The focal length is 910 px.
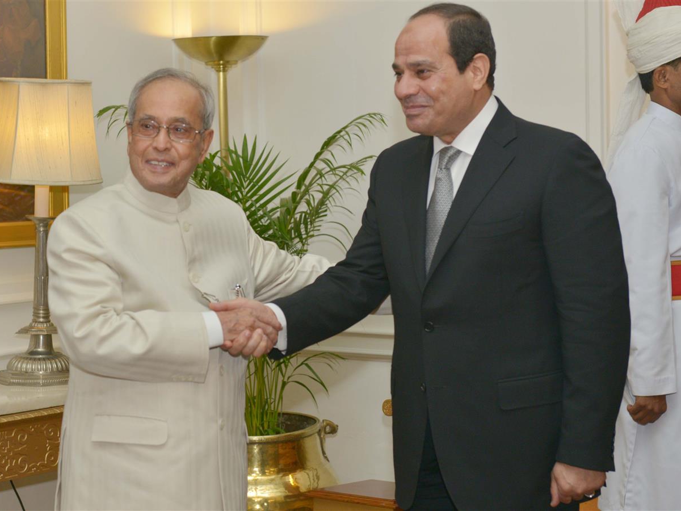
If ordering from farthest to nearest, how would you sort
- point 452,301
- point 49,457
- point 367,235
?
point 49,457 > point 367,235 > point 452,301

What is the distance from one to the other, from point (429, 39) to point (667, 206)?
113cm

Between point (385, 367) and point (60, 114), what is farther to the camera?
point (385, 367)

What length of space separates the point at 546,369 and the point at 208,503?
2.98ft

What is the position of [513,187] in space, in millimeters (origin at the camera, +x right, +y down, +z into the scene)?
(429, -169, 2270)

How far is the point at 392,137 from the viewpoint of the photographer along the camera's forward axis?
14.9 ft

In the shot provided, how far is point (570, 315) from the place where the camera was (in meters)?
2.23

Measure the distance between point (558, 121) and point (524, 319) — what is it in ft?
6.78

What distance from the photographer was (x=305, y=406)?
492cm

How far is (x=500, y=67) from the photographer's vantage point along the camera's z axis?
13.9 feet

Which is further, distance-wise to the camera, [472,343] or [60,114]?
[60,114]

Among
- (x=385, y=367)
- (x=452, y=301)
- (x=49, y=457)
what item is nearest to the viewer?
(x=452, y=301)

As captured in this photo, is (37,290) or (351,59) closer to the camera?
(37,290)

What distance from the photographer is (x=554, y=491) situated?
2.26 m

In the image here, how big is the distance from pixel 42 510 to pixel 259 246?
238cm

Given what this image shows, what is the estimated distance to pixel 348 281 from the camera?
2.75m

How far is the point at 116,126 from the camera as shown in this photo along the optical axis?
4455mm

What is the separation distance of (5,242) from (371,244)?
1.91m

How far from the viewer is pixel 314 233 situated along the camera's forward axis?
4749 mm

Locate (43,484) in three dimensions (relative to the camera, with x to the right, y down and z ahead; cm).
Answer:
(-142, 109, 433)

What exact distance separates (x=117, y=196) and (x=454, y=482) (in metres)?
1.13

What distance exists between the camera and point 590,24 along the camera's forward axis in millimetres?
3989

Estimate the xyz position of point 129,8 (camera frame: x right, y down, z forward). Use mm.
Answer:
(-1056, -1232, 4545)
